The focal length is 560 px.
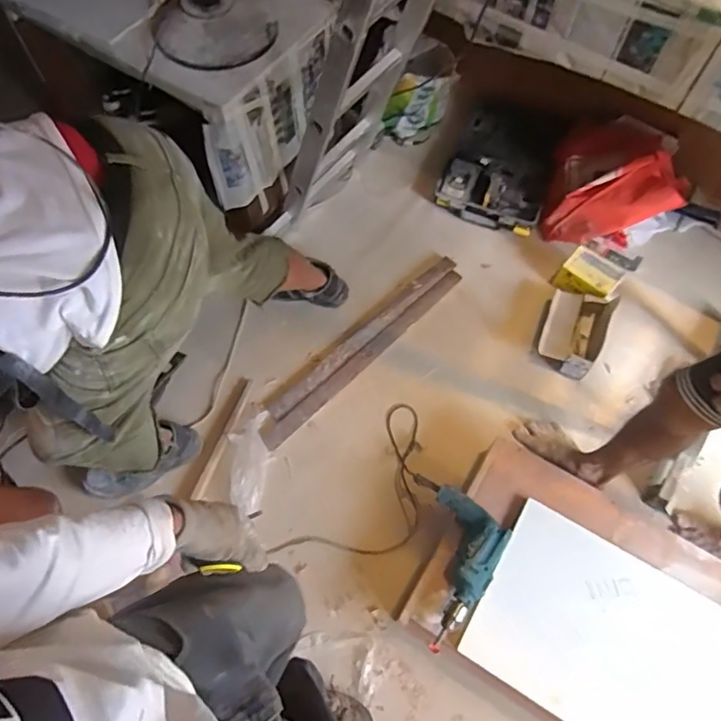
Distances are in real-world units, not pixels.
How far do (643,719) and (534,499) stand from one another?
1.531 feet

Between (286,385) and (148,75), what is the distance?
2.735 ft

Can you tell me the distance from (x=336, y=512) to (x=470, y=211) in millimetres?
998

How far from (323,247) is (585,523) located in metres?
1.067

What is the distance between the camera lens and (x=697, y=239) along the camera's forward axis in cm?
171.5

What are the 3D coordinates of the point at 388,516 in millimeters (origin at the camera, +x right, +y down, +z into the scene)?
(70, 388, 1384)

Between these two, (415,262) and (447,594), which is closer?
(447,594)

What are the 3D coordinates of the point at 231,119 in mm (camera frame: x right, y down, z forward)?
(-303, -565, 1303)

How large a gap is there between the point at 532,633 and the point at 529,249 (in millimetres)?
1041

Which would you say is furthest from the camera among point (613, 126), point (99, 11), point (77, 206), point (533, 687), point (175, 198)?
point (613, 126)

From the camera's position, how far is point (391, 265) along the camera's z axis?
170.7 centimetres

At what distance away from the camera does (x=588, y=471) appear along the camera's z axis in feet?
4.475

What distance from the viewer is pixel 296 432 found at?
1470mm

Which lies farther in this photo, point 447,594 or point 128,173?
point 447,594

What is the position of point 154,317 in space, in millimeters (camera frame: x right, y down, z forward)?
(-265, -55, 716)

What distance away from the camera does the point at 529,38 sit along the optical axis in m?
1.210

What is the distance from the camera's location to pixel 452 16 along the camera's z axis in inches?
49.74

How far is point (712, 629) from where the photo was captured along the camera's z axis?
3.803ft

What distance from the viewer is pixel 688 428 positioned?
3.532 ft

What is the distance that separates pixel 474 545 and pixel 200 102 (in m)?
1.172

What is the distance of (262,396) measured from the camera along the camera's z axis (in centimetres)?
152.0

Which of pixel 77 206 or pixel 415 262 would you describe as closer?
pixel 77 206

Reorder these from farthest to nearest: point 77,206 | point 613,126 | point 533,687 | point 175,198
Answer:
point 613,126, point 533,687, point 175,198, point 77,206
